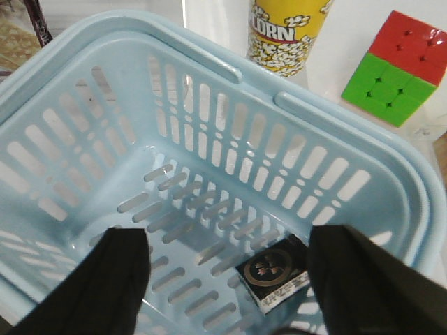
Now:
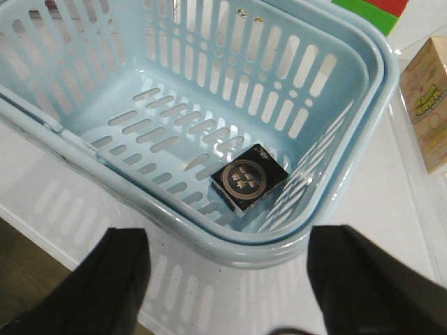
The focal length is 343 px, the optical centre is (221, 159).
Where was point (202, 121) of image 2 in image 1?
[218, 202]
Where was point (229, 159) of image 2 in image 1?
[248, 249]
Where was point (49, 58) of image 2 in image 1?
[51, 164]
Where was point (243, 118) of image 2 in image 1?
[261, 199]
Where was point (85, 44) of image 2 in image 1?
[91, 138]
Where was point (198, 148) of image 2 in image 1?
[214, 236]
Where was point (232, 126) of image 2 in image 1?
[250, 208]
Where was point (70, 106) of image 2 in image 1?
[77, 198]
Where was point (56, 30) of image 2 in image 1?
[58, 136]
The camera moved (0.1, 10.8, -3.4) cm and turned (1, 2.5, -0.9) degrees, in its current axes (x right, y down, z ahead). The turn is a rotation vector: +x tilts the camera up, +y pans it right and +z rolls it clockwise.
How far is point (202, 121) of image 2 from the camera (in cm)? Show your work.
Same point in image 1: (218, 202)
Lens distortion: small
With the camera's turn undone = (218, 202) rotated by (-1, -2.5, 0.9) degrees = (202, 208)
Disparity in y = 208 − 121 = 87 px
Pixels from centre = 208 − 159 = 49 px
Depth = (focal length × move down − pixels from centre × move ahead) / disparity = (343 × 10.8 − 49 × (-3.4)) / 87 = (3704.4 − (-166.6)) / 87 = 3871 / 87 = 44.5 cm
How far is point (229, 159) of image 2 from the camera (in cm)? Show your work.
Same point in image 1: (248, 249)
Lens distortion: small
With the camera's turn undone = (248, 249) rotated by (-1, -2.5, 0.9) degrees = (232, 256)
Disparity in y = 256 − 159 = 97 px
Pixels from centre = 256 − 159 = 97 px
Depth = (focal length × move down − pixels from centre × move ahead) / disparity = (343 × 10.8 − 97 × (-3.4)) / 97 = (3704.4 − (-329.8)) / 97 = 4034.2 / 97 = 41.6 cm
